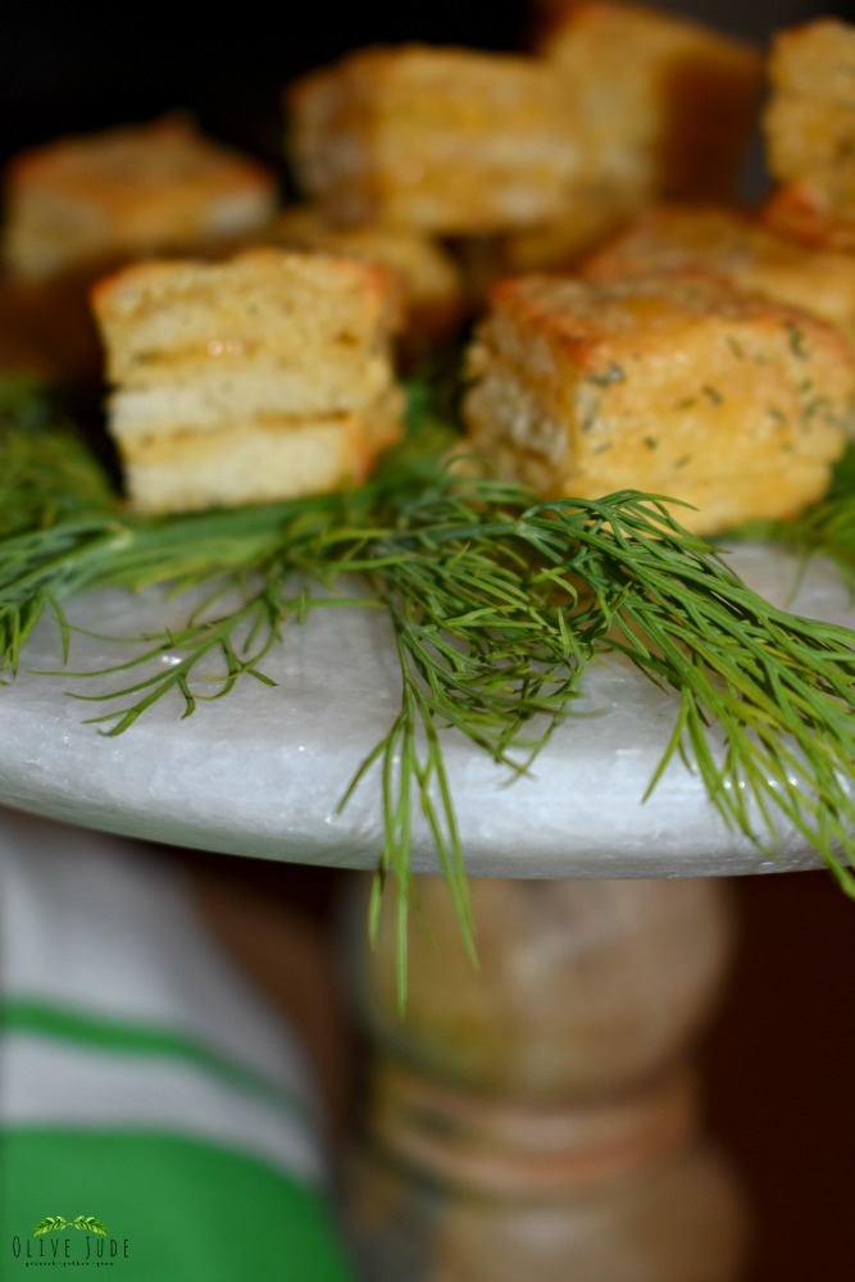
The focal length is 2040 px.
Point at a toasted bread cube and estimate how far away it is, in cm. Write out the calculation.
Location: (249, 377)
Edge pixels: (113, 392), (390, 359)
Size in the image = sqrt((390 - 113)^2 + (392 - 359)^2) = 279 px
Real size: about 3.4 cm
Depth = focal length * real size / size in the image = 2040 * 3.4 / 279 = 24.9 cm
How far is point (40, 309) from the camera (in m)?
0.33
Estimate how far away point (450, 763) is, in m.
0.19
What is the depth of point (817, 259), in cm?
26.1
